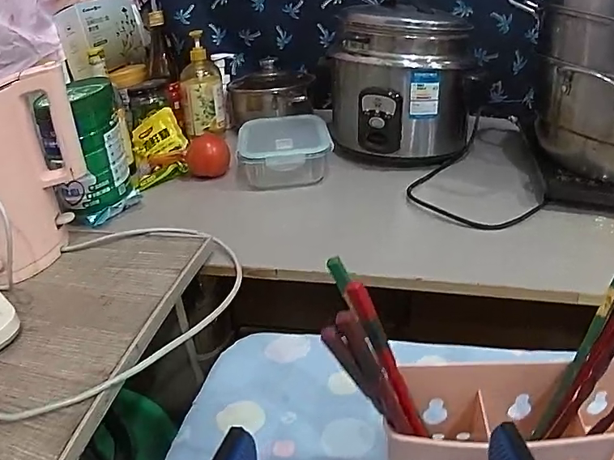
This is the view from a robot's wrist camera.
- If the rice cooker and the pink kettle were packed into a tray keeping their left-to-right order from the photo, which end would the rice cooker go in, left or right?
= right
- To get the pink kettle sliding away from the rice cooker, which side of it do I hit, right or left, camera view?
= right
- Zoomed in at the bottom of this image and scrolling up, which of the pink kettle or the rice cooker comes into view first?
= the pink kettle
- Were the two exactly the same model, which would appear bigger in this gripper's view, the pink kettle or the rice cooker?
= the pink kettle
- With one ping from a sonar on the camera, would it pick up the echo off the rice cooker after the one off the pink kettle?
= yes
